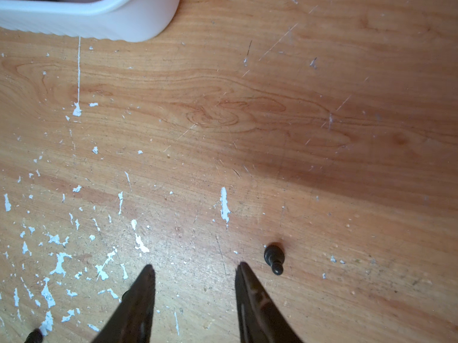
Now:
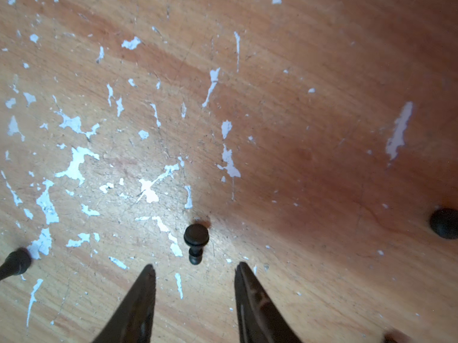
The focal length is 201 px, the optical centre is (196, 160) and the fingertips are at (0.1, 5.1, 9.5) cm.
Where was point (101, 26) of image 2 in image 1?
[61, 183]
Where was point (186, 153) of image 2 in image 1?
[117, 243]
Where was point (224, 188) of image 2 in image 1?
[142, 260]
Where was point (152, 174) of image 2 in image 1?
[101, 261]
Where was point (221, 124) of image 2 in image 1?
[131, 222]
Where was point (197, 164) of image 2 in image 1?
[124, 248]
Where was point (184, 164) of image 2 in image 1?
[117, 250]
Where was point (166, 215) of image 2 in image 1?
[114, 286]
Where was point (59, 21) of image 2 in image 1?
[41, 185]
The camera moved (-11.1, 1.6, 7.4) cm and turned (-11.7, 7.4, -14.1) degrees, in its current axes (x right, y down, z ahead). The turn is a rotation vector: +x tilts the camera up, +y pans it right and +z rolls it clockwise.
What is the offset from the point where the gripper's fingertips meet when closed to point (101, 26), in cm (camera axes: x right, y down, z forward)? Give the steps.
Same point in image 1: (61, 183)
Lens distortion: small
With the camera's turn undone = (61, 183) rotated by (11.7, -7.4, 14.1) degrees = (21, 101)
Parallax in x = 21 - 101 = -80 px
Pixels from centre = 21 - 196 = -175 px
Depth = (focal length × move right - pixels from centre × move ahead) / parallax = (201 × (-11.1) - (-175) × 7.4) / (-80) = (-2231.1 - (-1295)) / (-80) = -936.1 / (-80) = 11.7 cm
Right of the camera ≈ -5.5 cm
Down from the camera ≈ -7.3 cm
Offset = (right, down, depth) - fingertips = (-5.5, -7.3, 11.7) - (0.1, 5.1, 9.5) = (-5.6, -12.4, 2.2) cm
Is that point where the fingertips would close? no
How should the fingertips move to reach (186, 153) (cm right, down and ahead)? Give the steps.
Same point in image 1: (117, 243)
Lens distortion: small
With the camera's turn undone = (117, 243) rotated by (11.7, -7.4, 14.1) degrees = (77, 178)
Parallax in x = 77 - 186 = -109 px
Pixels from centre = 77 - 196 = -119 px
Depth = (focal length × move right - pixels from centre × move ahead) / parallax = (201 × (-11.1) - (-119) × 7.4) / (-109) = (-2231.1 - (-880.6)) / (-109) = -1350.5 / (-109) = 12.4 cm
Right of the camera = (x - centre x) × depth / focal length = (186 - 196) × 12.4 / 201 = -0.6 cm
Down from the camera = (y - centre y) × depth / focal length = (153 - 160) × 12.4 / 201 = -0.4 cm
Offset = (right, down, depth) - fingertips = (-0.6, -0.4, 12.4) - (0.1, 5.1, 9.5) = (-0.7, -5.5, 2.9) cm
Is that point where the fingertips would close? no
